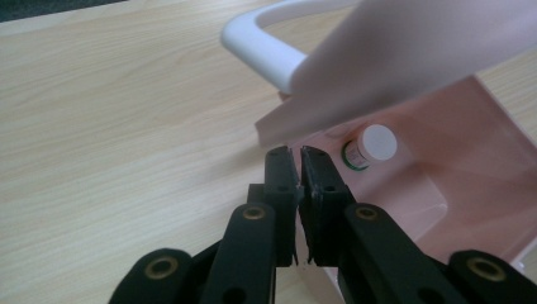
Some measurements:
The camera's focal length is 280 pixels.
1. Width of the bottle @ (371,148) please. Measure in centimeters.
Best guess: 3.5 cm.
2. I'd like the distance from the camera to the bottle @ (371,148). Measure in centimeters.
Estimated at 28.9 cm.
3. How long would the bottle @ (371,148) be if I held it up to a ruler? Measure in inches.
Looks like 2.5 in.
